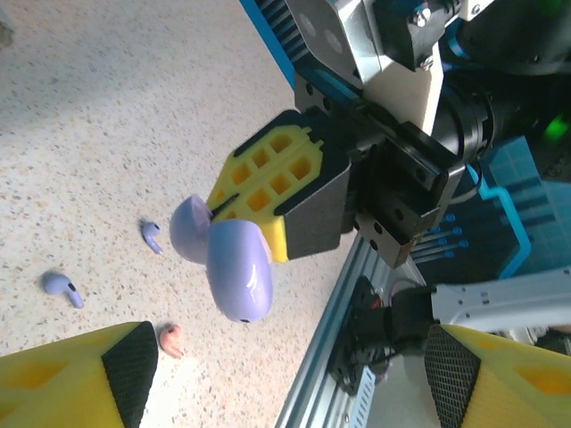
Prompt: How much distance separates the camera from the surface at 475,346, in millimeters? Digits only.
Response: 72

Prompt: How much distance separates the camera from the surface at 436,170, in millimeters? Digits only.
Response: 139

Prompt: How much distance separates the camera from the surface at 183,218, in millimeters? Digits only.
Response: 139

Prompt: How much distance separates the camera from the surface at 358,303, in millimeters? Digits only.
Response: 583

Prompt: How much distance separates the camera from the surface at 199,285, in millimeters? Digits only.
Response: 371

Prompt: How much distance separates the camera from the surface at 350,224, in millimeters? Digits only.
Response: 185

